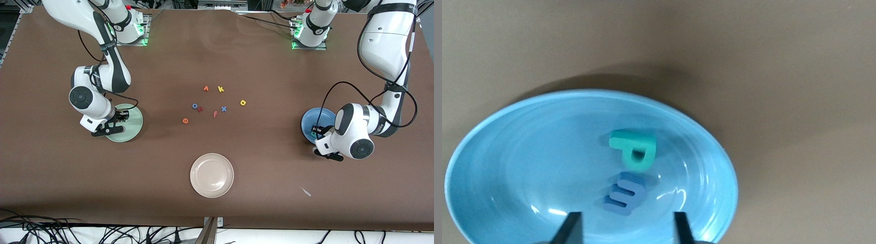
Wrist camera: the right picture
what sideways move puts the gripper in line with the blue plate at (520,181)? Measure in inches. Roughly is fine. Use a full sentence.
The lateral move that lines the hand up with the blue plate at (520,181) is 3 in left.
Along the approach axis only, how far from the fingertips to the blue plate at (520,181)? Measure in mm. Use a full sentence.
For the fingertips to be even with the blue plate at (520,181), the arm must advance 40 mm.
